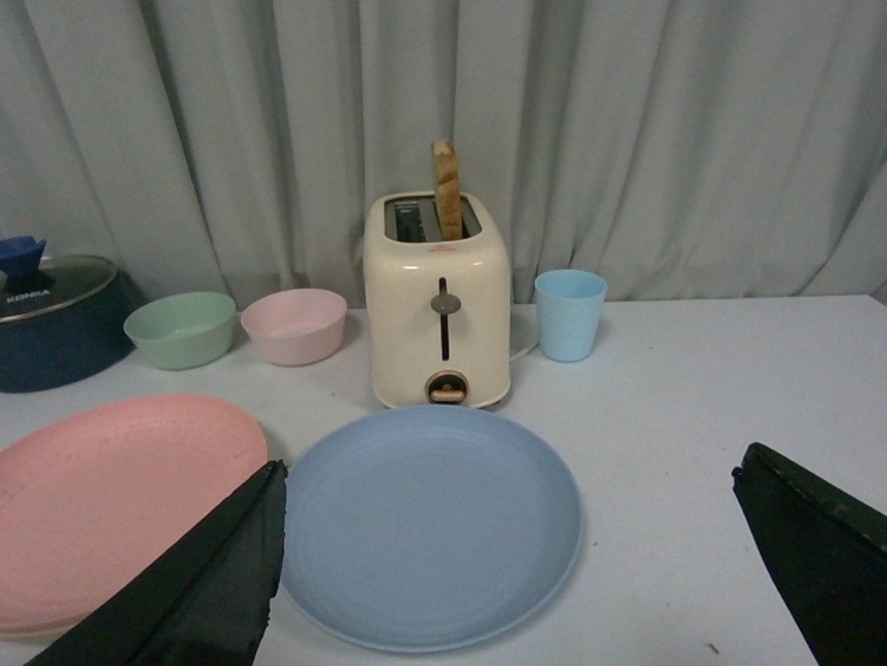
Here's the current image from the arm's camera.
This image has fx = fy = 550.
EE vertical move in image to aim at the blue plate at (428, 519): down
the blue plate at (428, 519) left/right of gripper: left
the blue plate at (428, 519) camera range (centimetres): 42
